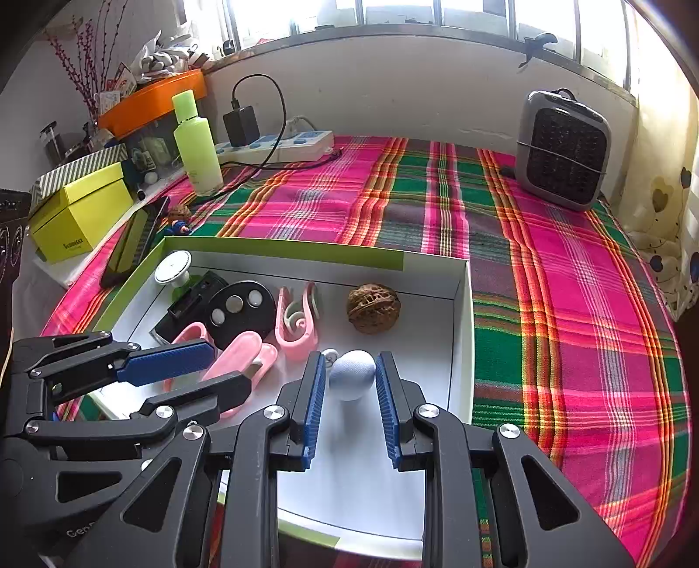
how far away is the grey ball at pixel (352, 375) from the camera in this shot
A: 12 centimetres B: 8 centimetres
A: 12 centimetres
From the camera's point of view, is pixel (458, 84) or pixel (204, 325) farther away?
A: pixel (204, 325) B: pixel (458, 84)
B: pixel (458, 84)
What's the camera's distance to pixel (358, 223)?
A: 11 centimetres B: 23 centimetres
B: 23 centimetres
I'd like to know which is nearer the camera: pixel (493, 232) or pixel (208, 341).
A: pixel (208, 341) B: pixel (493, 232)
A: pixel (208, 341)
